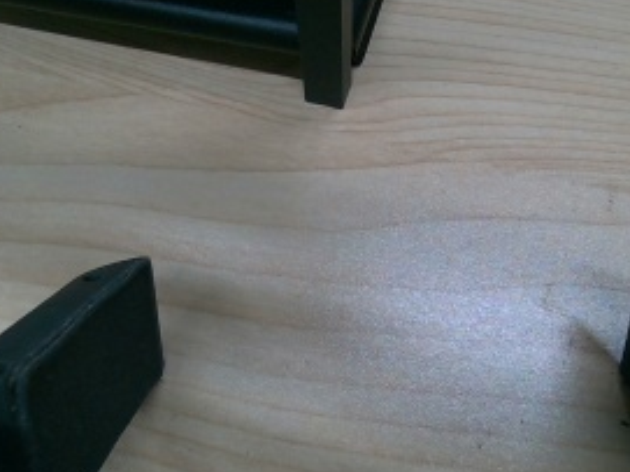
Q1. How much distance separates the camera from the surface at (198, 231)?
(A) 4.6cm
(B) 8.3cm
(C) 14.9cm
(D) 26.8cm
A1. C

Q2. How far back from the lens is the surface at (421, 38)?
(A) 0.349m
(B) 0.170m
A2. B

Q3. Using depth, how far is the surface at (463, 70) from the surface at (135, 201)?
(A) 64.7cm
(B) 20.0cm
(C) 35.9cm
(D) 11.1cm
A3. D

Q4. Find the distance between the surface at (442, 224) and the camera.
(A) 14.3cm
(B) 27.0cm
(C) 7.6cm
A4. A

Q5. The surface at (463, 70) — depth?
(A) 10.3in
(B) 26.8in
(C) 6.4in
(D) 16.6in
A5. C

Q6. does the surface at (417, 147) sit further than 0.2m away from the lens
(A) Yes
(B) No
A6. B

